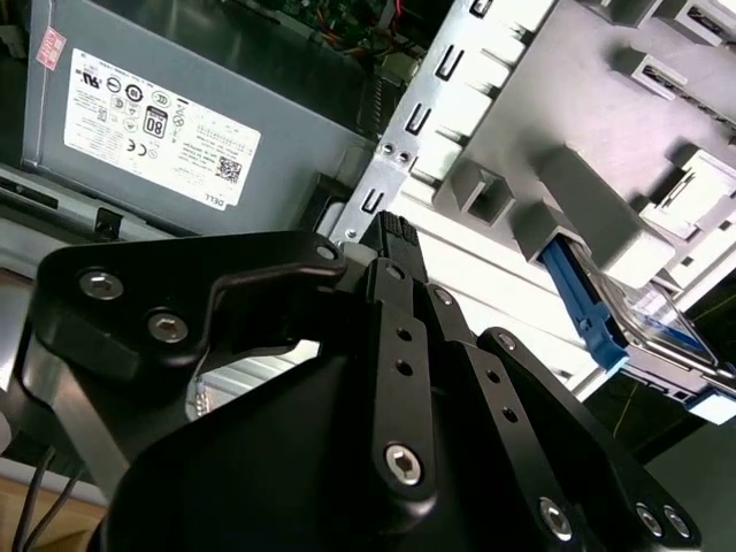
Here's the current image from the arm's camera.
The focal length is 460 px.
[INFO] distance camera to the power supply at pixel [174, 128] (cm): 19
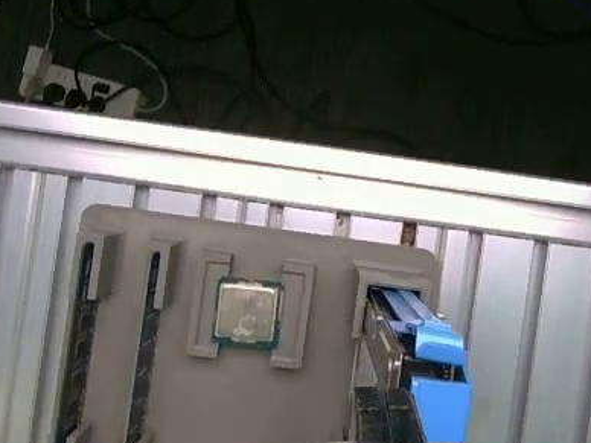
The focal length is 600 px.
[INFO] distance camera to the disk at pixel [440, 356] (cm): 19
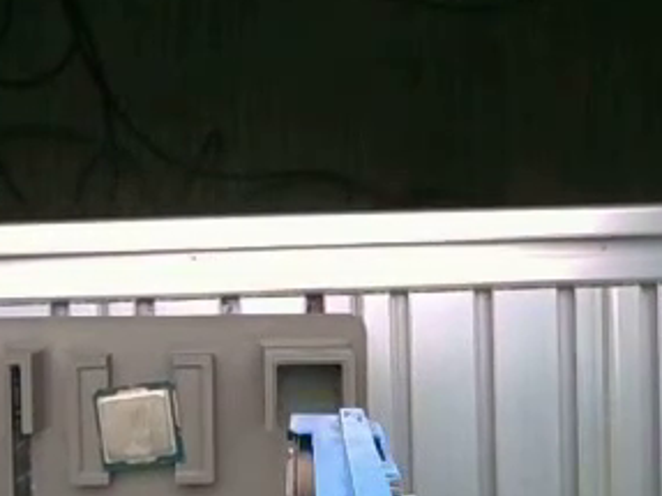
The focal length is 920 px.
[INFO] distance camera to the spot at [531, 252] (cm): 44
